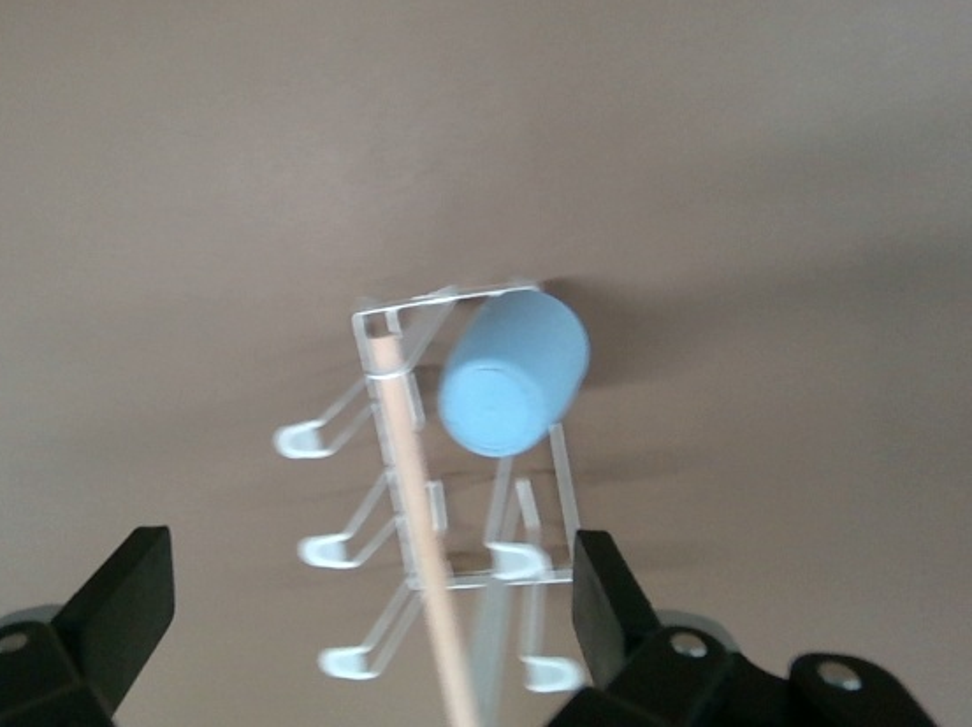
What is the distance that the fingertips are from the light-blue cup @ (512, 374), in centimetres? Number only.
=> 18.1
